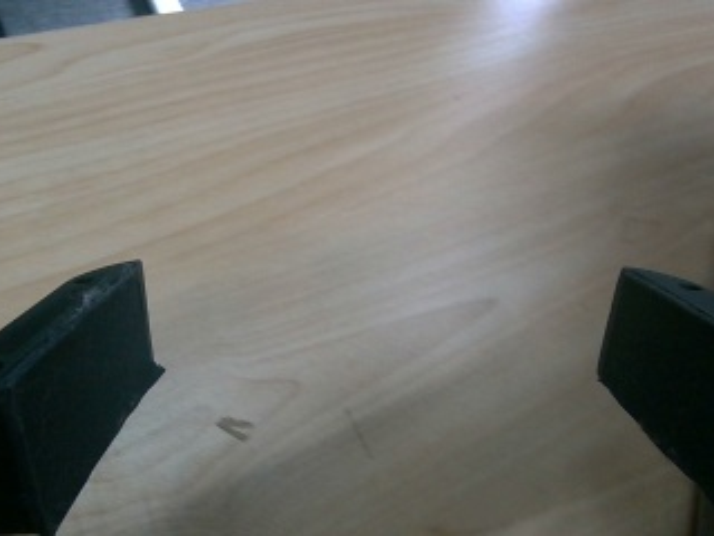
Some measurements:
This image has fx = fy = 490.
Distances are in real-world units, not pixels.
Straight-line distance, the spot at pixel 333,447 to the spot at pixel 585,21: 0.27 m.
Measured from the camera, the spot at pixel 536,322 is 0.16 m away.
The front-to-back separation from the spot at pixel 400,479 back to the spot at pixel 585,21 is 0.14 m.
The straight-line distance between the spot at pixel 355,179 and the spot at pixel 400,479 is 0.11 m.
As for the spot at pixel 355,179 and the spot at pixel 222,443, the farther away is the spot at pixel 355,179.
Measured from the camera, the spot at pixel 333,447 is 0.13 m away.
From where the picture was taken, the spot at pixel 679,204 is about 0.21 m away.
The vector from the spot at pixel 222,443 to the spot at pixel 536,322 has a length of 0.11 m.
